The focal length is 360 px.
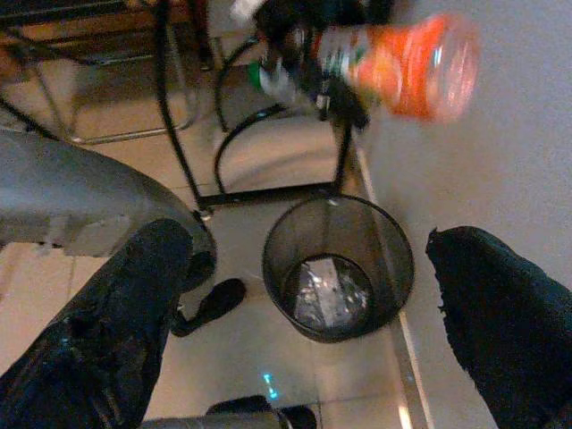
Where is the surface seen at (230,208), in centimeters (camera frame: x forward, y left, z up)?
(92.5, 14.3, 0.4)

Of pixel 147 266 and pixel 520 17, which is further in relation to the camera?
pixel 520 17

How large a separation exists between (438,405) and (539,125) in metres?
0.528

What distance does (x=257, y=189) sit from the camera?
0.915 metres

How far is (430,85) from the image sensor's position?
0.191 m

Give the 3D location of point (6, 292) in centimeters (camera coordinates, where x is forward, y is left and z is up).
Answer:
(87.1, 67.5, -19.9)

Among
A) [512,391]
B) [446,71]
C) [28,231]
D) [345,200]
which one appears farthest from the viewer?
[345,200]

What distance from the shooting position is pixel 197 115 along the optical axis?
44.81 inches

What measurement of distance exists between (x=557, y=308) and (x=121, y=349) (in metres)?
0.076

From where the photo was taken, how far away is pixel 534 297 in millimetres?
65

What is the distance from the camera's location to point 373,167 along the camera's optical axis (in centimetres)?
86.8

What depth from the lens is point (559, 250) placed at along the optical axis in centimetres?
32.0

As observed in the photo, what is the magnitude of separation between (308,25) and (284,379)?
68.9cm

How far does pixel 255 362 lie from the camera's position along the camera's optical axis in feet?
2.492

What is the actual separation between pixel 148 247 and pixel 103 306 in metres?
0.022

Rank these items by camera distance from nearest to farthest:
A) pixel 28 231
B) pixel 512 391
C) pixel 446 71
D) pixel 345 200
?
pixel 512 391 → pixel 446 71 → pixel 28 231 → pixel 345 200

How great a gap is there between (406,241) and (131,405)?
656 millimetres

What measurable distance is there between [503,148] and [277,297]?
1.722 feet

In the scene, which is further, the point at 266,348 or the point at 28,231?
the point at 266,348

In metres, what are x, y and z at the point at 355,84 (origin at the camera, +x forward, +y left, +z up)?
(0.217, -0.041, 0.075)

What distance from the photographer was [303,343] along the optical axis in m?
0.762

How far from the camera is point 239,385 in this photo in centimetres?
74.5

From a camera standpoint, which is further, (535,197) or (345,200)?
(345,200)
